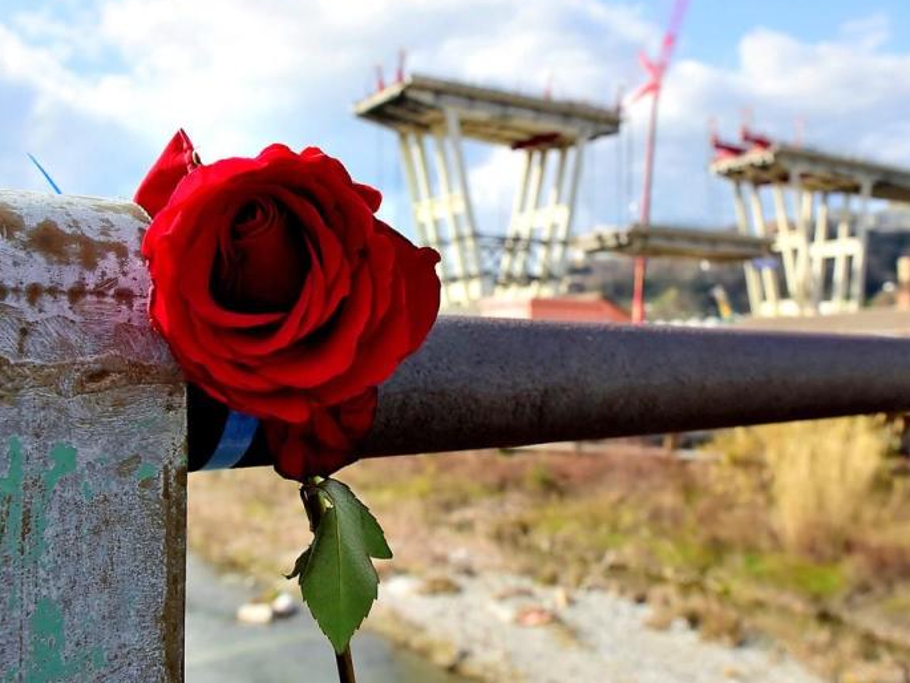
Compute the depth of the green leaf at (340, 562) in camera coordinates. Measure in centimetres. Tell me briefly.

Measured from the camera, the green leaf at (340, 562) is 39.4 cm away.

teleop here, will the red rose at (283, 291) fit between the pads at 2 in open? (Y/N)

N

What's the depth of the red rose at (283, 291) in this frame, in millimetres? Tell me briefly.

In this image, the depth of the red rose at (283, 291) is roughly 394 mm.

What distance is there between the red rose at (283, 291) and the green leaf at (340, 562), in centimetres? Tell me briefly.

distance from the red rose at (283, 291) to the green leaf at (340, 562) is roughly 7.4 cm

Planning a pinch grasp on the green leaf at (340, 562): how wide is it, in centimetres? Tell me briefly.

For the green leaf at (340, 562), the width is 2.4 cm.

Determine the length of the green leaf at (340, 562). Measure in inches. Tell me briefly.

From one end to the other, the green leaf at (340, 562) is roughly 1.8 in.

